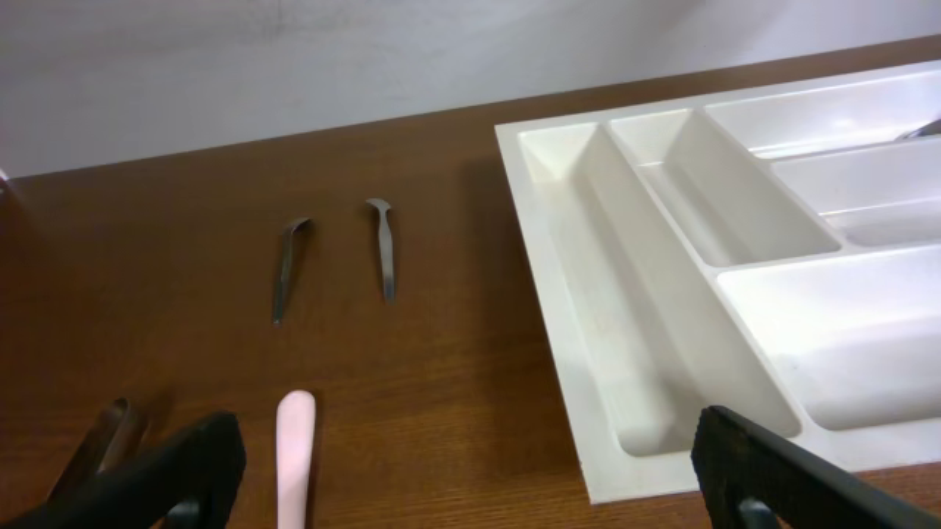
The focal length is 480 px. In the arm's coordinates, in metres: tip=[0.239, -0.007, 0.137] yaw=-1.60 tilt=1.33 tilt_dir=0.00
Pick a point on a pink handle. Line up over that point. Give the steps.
Pink handle: pixel (294, 450)
Where the gripper would land: below the image
Error right in the image: about -0.112 m
Error up in the image: about 0.080 m
Image right, in the arm's axes = (cos(yaw), sin(yaw)) = (cos(-1.60), sin(-1.60)) = (-0.029, -1.000)
Image up, in the arm's axes = (-sin(yaw), cos(yaw)) = (1.000, -0.029)
Move = error right * image right + error up * image up = -0.112 * (-0.029, -1.000) + 0.080 * (1.000, -0.029) = (0.083, 0.110) m
Goal = tip + move = (0.239, -0.007) + (0.083, 0.110) = (0.322, 0.103) m
Length of the move = sqrt(0.083^2 + 0.110^2) = 0.138 m
Lined up before moving (within 0.02 m)? 0.138 >= 0.02, so no
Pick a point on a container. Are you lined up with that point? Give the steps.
Container: pixel (590, 279)
Where the gripper would land: below the image
Error right in the image: about 0.066 m
Error up in the image: about 0.200 m
Image right, in the arm's axes = (cos(yaw), sin(yaw)) = (cos(-1.60), sin(-1.60)) = (-0.029, -1.000)
Image up, in the arm's axes = (-sin(yaw), cos(yaw)) = (1.000, -0.029)
Move = error right * image right + error up * image up = 0.066 * (-0.029, -1.000) + 0.200 * (1.000, -0.029) = (0.198, -0.072) m
Goal = tip + move = (0.239, -0.007) + (0.198, -0.072) = (0.437, -0.079) m
Length of the move = sqrt(0.198^2 + (-0.072)^2) = 0.211 m
Lined up (within 0.02 m)? 0.211 >= 0.02, so no
